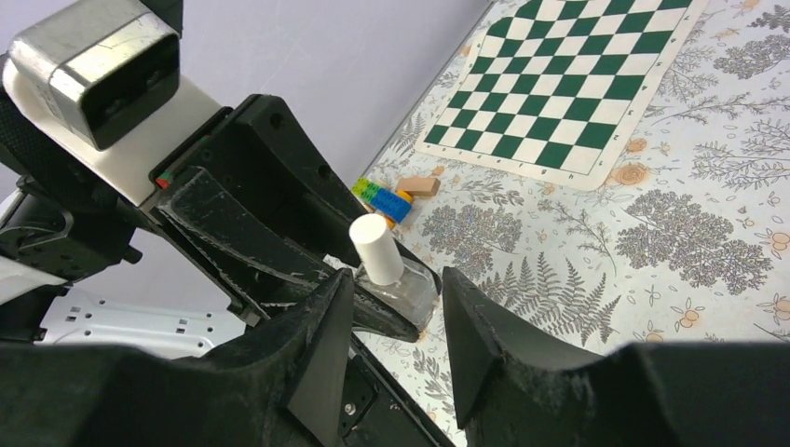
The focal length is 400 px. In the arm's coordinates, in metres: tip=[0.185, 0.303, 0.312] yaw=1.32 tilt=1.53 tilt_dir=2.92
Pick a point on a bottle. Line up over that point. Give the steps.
Bottle: at (396, 278)
Where the gripper would land: (609, 420)
Offset right in the image: about -0.013 m
Offset up in the image: about 0.012 m
Image right, in the arm's axes = (cos(yaw), sin(yaw)) = (cos(1.32), sin(1.32)) = (0.248, 0.969)
Image up, in the arm's axes = (-sin(yaw), cos(yaw)) = (-0.969, 0.248)
Move = offset right * image right + offset up * image up = -0.013 * (0.248, 0.969) + 0.012 * (-0.969, 0.248) = (-0.015, -0.010) m
Target = tip + move = (0.185, 0.303) + (-0.015, -0.010) = (0.170, 0.293) m
Length of the move = sqrt((-0.015)^2 + (-0.010)^2) = 0.018 m
Already lined up (within 0.02 m)? 0.018 < 0.02, so yes
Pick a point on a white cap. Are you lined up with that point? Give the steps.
White cap: at (369, 232)
Where the gripper would land: (609, 420)
Offset right in the image: about -0.007 m
Offset up in the image: about 0.018 m
Image right, in the arm's axes = (cos(yaw), sin(yaw)) = (cos(1.32), sin(1.32)) = (0.248, 0.969)
Image up, in the arm's axes = (-sin(yaw), cos(yaw)) = (-0.969, 0.248)
Move = offset right * image right + offset up * image up = -0.007 * (0.248, 0.969) + 0.018 * (-0.969, 0.248) = (-0.019, -0.002) m
Target = tip + move = (0.185, 0.303) + (-0.019, -0.002) = (0.166, 0.301) m
Length of the move = sqrt((-0.019)^2 + (-0.002)^2) = 0.019 m
Lined up (within 0.02 m)? 0.019 < 0.02, so yes
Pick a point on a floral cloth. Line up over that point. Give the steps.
Floral cloth: at (643, 260)
Where the gripper would land: (609, 420)
Offset right in the image: about 0.072 m
Offset up in the image: about 0.135 m
Image right, in the arm's axes = (cos(yaw), sin(yaw)) = (cos(1.32), sin(1.32)) = (0.248, 0.969)
Image up, in the arm's axes = (-sin(yaw), cos(yaw)) = (-0.969, 0.248)
Move = offset right * image right + offset up * image up = 0.072 * (0.248, 0.969) + 0.135 * (-0.969, 0.248) = (-0.113, 0.103) m
Target = tip + move = (0.185, 0.303) + (-0.113, 0.103) = (0.072, 0.406) m
Length of the move = sqrt((-0.113)^2 + 0.103^2) = 0.153 m
Already lined up (within 0.02 m)? 0.153 >= 0.02, so no
